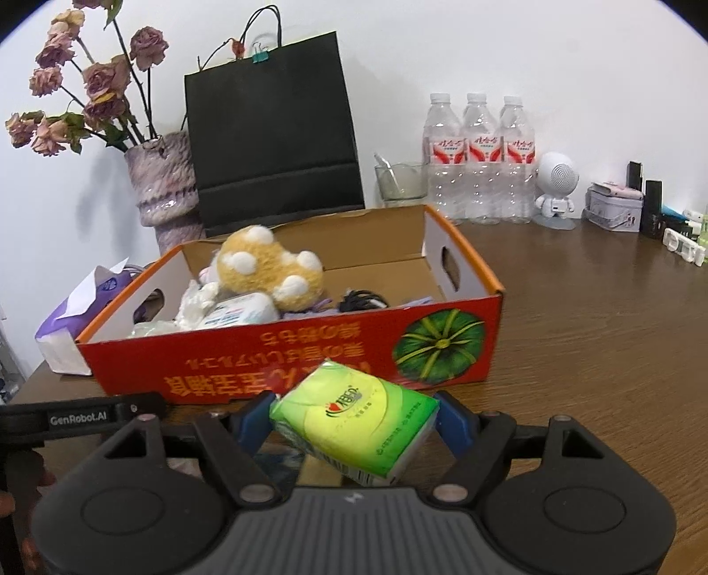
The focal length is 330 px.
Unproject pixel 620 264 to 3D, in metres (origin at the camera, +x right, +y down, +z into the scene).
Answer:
(0.371, -0.077, 0.342)

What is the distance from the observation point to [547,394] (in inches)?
7.75

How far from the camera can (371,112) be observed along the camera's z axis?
1.557 ft

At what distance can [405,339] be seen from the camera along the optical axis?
0.193 metres

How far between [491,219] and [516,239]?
89mm

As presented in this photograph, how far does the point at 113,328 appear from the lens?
0.242m

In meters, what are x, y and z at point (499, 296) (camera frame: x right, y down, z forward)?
(0.085, -0.014, 0.180)

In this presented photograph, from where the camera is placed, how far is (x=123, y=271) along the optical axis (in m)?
0.334

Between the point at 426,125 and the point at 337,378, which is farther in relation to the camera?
the point at 426,125

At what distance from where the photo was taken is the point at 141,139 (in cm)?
39.8

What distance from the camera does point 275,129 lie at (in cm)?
40.4

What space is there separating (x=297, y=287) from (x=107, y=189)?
650mm

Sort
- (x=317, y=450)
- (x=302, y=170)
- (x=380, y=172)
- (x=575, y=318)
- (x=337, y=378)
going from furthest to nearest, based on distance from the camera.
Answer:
(x=380, y=172), (x=302, y=170), (x=575, y=318), (x=337, y=378), (x=317, y=450)

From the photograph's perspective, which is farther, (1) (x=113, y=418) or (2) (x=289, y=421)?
(1) (x=113, y=418)

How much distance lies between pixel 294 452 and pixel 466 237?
402 mm

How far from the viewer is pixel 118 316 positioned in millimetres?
254

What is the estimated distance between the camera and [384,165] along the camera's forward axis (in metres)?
0.520

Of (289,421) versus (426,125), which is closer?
(289,421)

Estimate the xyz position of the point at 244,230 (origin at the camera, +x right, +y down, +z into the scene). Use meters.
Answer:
(-0.099, -0.080, 0.276)

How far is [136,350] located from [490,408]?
9.89 inches

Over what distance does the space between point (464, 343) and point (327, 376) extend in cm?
9.8

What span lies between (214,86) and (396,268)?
0.389m

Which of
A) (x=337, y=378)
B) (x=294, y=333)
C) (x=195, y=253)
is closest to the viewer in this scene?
(x=337, y=378)
